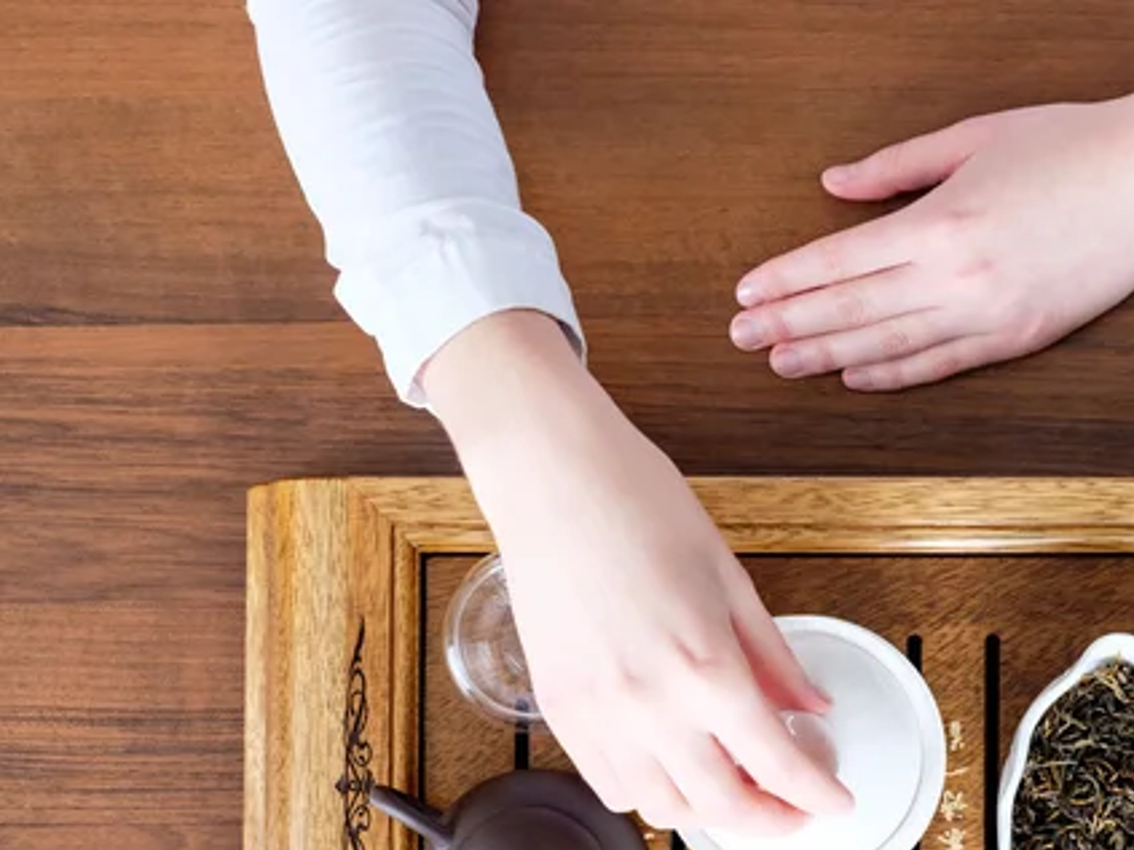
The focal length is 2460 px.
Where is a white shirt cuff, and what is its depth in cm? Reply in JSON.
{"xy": [454, 285], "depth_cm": 88.2}
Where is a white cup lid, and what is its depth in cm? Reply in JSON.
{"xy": [864, 760], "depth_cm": 91.5}
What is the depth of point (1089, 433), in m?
1.02
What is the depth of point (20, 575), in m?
1.03
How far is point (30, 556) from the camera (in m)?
1.03
